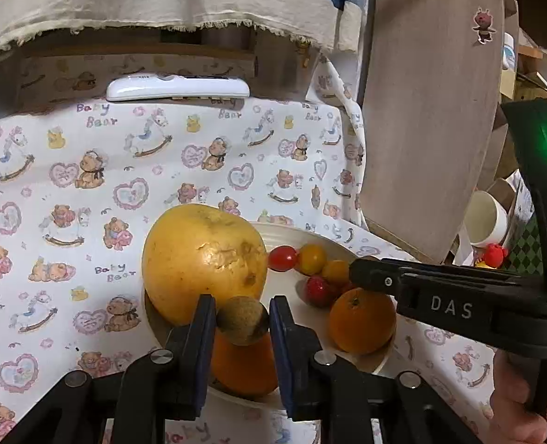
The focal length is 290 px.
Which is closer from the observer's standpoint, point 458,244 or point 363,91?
point 458,244

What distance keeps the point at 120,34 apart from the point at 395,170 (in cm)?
42.8

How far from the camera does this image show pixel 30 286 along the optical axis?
0.594 feet

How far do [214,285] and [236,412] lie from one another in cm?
8.0

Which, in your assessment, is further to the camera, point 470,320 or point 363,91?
point 363,91

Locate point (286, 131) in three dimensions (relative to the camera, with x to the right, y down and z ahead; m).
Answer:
(0.018, -0.113, 0.347)

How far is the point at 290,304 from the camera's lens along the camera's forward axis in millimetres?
227

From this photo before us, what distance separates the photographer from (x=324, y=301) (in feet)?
0.715

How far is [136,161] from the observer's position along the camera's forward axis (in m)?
0.240

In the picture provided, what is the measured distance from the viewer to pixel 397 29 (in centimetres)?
30.9

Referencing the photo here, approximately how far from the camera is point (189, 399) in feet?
0.199

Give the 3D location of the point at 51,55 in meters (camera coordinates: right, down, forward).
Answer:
(-0.258, -0.207, 0.222)

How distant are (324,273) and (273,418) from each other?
129 mm

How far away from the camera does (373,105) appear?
1.247 feet

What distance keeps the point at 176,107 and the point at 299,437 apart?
278 mm

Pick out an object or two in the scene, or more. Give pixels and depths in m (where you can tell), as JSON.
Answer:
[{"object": "bear-print tablecloth", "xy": [8, 245], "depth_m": 0.179}, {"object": "cream plate", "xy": [298, 309]}, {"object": "big yellow citrus", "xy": [200, 260], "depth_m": 0.152}, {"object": "white remote", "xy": [177, 87], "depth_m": 0.227}, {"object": "small brown round fruit", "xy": [242, 323], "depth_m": 0.114}]

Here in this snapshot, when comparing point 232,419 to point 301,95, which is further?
point 301,95

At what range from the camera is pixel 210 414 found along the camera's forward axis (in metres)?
0.137
